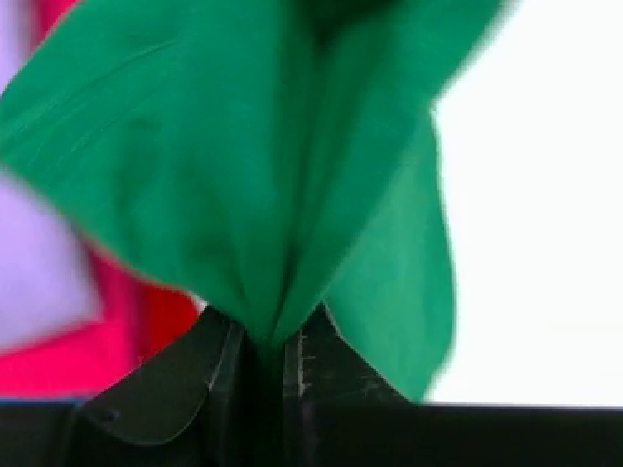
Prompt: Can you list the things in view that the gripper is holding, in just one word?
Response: Cloth

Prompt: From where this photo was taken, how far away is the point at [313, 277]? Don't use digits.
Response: Thirteen centimetres

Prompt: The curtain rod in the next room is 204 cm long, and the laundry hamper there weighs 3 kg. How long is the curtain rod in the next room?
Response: The curtain rod is 204 cm long.

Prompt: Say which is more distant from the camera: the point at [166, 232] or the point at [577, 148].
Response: The point at [577, 148]

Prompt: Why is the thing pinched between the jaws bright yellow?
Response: It's green, not yellow.

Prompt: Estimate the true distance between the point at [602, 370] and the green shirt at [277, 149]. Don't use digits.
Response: Twenty-seven centimetres

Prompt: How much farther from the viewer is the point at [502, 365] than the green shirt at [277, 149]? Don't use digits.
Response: Twenty-one centimetres

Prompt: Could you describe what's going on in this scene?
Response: A dark gripper is pinching a piece of green cloth, which bunches up where it's held. Blurry pink, red and lavender things show on the left, and the right side is plain white.

